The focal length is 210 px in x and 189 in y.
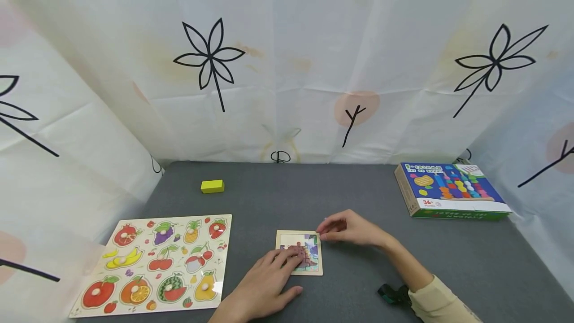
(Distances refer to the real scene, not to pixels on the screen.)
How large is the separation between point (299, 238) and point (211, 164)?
0.418 meters

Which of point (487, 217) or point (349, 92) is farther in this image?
point (487, 217)

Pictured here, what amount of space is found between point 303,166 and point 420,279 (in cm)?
44.3

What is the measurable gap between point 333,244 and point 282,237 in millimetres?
125

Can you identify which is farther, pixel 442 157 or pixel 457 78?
pixel 442 157

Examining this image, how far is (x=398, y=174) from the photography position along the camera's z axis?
2.116 feet

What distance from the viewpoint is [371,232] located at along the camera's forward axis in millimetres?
419

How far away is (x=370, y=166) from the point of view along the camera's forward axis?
70.5 cm

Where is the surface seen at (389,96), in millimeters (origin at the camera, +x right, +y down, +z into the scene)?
(241, -171, 501)

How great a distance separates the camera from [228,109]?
0.553 m

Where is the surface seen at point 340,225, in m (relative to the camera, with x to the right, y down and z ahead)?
(0.123, 0.172, 0.502)

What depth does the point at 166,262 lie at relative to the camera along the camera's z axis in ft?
1.597

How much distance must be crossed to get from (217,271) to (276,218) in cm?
18.9

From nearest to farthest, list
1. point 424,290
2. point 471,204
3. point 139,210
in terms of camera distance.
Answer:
point 424,290
point 471,204
point 139,210

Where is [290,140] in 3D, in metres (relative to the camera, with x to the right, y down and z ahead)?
(0.007, -0.069, 0.644)

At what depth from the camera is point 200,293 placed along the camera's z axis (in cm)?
44.2

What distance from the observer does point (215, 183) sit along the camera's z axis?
2.033ft

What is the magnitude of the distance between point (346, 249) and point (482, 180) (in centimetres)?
44.2

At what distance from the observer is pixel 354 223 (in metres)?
0.450

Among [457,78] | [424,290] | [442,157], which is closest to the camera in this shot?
[424,290]

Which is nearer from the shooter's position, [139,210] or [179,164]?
[139,210]

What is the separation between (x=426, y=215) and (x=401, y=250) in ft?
0.688

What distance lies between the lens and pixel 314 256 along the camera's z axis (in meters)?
0.493
